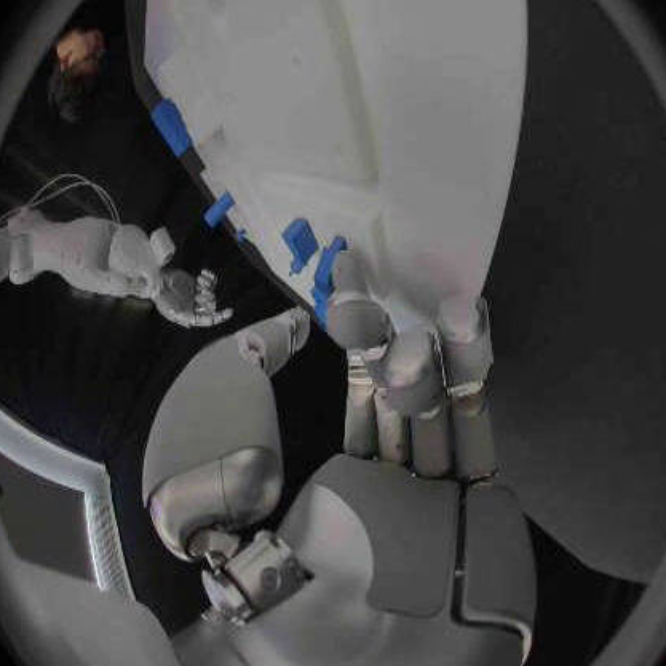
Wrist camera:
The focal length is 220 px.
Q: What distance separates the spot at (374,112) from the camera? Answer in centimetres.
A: About 6.1 cm
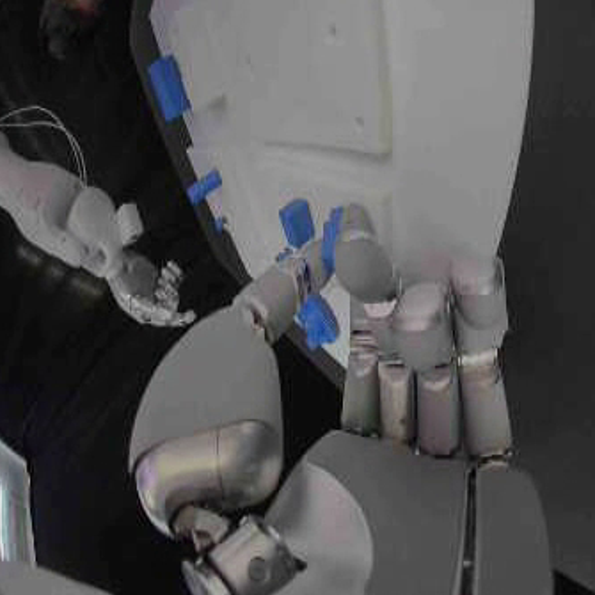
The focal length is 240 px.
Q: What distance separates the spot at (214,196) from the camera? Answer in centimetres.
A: About 29.7 cm
